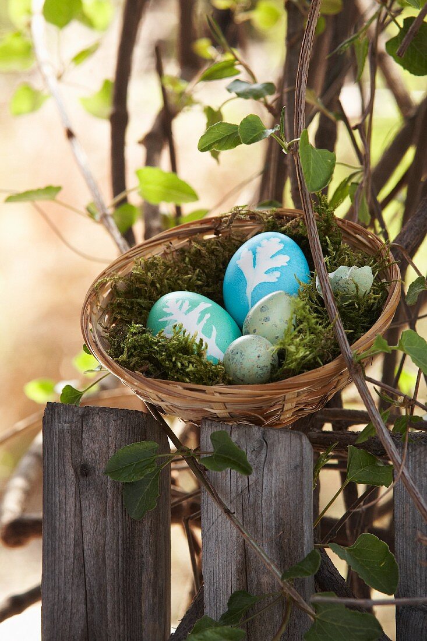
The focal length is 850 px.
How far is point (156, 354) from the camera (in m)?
0.47
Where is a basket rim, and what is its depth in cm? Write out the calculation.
Location: (231, 390)
Edge pixels: (83, 328), (395, 305)
Size in the image = √((395 - 83)² + (328 - 305)²) = 313 px
Physical size ≈ 16.2 cm
Depth = focal length · physical size / size in the image = 850 · 16.2 / 313 = 44.0 cm
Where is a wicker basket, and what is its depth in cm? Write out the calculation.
Location: (233, 397)
Edge pixels: (84, 335), (371, 343)
Size in the image = √((371 - 84)² + (343 - 335)²) = 287 px
Physical size ≈ 14.7 cm
Depth = focal length · physical size / size in the image = 850 · 14.7 / 287 = 43.5 cm
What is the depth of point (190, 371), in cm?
46.3
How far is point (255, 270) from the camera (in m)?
0.53
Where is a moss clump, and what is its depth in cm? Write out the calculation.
Location: (166, 356)
Edge pixels: (110, 340), (228, 377)
Size in the image = √((228 - 110)² + (377 - 340)²) = 124 px
Physical size ≈ 6.8 cm
Depth = focal length · physical size / size in the image = 850 · 6.8 / 124 = 46.6 cm
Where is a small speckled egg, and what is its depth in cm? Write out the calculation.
Location: (250, 360)
Edge pixels: (224, 367), (275, 353)
Size in the image = √((275 - 224)² + (367 - 353)²) = 53 px
Physical size ≈ 2.8 cm
Depth = focal length · physical size / size in the image = 850 · 2.8 / 53 = 44.9 cm
